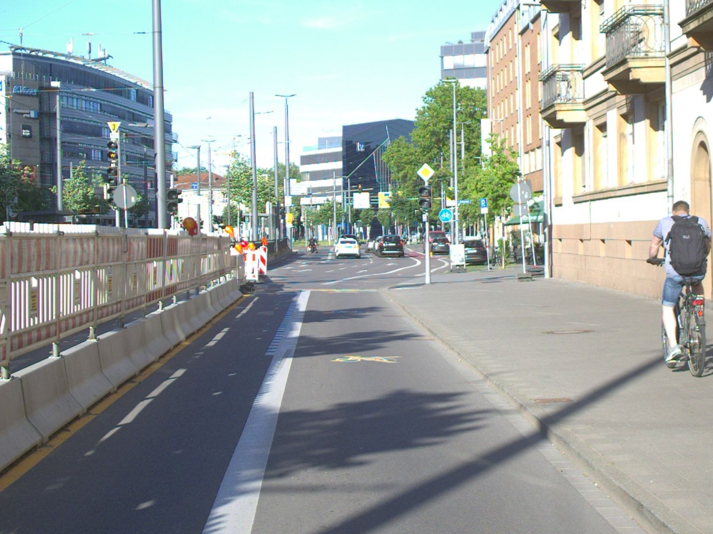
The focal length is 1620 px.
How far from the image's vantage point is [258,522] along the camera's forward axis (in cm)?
896

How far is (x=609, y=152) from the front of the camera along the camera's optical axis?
40.8m

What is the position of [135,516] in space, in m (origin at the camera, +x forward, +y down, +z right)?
(9.02, 1.38, -1.23)

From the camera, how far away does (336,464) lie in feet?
36.6

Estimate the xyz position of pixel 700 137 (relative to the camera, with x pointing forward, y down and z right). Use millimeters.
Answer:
(29834, -2363, 6318)

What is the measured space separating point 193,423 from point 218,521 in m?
4.50

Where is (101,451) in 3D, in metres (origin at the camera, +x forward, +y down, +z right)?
(11.66, 1.32, -1.83)

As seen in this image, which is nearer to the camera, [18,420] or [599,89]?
[18,420]

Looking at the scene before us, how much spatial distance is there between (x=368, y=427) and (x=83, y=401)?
7.88ft

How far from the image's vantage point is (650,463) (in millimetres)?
10546

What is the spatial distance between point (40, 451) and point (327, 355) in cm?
1010

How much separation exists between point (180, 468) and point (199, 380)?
21.2 ft

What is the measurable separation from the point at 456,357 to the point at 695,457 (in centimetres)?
1049

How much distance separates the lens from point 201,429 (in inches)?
515

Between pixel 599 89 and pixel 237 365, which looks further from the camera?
pixel 599 89

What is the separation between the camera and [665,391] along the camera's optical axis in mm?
14836

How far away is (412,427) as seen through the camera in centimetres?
1324

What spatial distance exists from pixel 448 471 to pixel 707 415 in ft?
10.0

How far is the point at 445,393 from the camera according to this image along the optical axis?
16376 mm

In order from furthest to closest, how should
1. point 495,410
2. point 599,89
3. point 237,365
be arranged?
point 599,89 > point 237,365 > point 495,410

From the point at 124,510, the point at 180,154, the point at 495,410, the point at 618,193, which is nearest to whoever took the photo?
the point at 124,510

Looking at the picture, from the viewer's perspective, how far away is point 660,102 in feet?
111

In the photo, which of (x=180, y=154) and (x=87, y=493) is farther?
(x=180, y=154)
